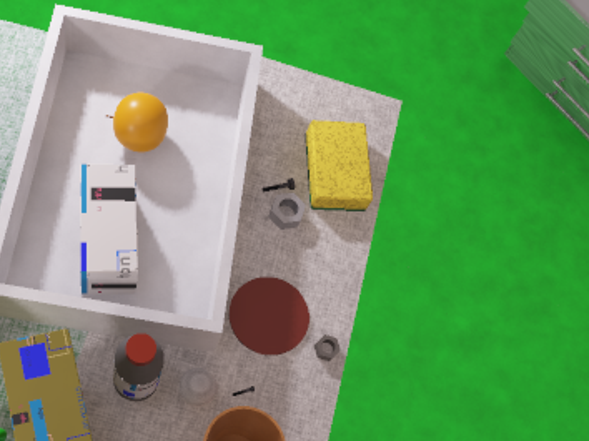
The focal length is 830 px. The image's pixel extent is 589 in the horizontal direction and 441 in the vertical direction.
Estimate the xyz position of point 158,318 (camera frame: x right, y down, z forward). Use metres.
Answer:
(-0.144, 0.104, 0.869)

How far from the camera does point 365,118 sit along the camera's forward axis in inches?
44.25

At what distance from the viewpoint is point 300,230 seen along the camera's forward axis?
103.3 centimetres

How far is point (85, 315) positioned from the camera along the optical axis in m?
0.872

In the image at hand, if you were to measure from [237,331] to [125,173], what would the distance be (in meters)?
0.222

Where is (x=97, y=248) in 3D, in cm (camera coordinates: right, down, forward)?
(-21.4, 3.1, 88.5)

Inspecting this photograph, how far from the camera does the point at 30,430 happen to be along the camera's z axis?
2.232 feet

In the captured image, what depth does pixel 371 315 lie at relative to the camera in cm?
193.7

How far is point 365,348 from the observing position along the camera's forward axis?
6.229ft

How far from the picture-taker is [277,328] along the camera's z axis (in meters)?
0.968

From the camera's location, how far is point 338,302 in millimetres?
1004

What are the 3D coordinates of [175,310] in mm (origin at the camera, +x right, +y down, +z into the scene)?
(-138, 104, 952)

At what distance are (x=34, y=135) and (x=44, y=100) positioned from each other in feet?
0.168

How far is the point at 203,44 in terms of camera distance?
1.032m
